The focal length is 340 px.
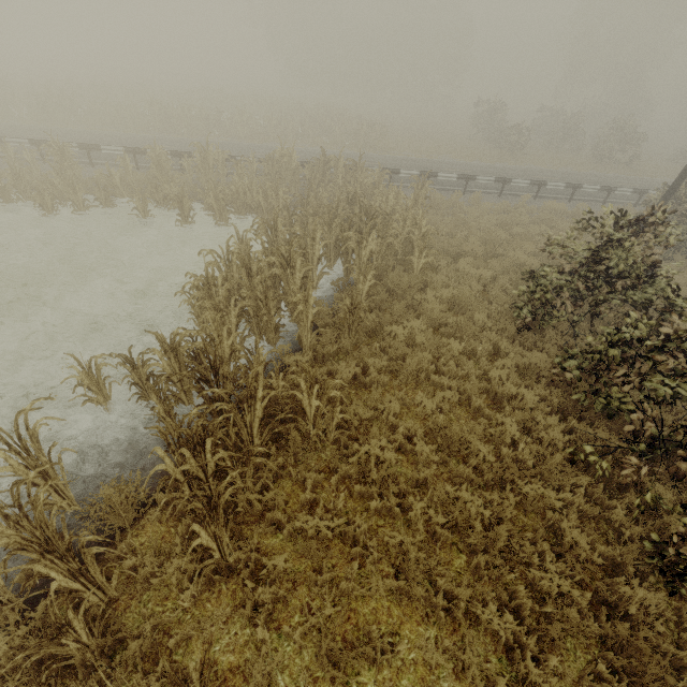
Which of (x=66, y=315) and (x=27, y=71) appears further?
(x=27, y=71)

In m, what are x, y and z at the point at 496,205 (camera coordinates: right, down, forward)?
(7.56, -6.82, 16.98)

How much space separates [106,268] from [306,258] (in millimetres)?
6728

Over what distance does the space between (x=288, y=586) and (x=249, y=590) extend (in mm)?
592

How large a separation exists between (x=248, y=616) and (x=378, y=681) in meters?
1.55

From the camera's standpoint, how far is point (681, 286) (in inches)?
445

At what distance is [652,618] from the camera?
3.97 meters

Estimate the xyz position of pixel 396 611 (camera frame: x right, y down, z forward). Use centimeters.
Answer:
(64, 323, 414)

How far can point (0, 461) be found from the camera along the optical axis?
541cm

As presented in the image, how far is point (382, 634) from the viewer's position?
396cm

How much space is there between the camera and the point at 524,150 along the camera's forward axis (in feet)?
102

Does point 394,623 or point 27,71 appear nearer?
point 394,623

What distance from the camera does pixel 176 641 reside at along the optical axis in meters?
3.67

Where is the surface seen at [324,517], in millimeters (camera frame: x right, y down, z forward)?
(-250, 2323, 4574)

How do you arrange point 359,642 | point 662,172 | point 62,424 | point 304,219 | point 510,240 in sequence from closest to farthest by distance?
point 359,642, point 62,424, point 304,219, point 510,240, point 662,172

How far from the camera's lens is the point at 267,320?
280 inches

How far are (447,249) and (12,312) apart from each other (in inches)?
502

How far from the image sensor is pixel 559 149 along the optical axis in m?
31.3

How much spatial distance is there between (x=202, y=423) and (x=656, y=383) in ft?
20.2

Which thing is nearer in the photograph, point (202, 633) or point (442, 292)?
point (202, 633)

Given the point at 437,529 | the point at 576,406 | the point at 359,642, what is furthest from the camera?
the point at 576,406
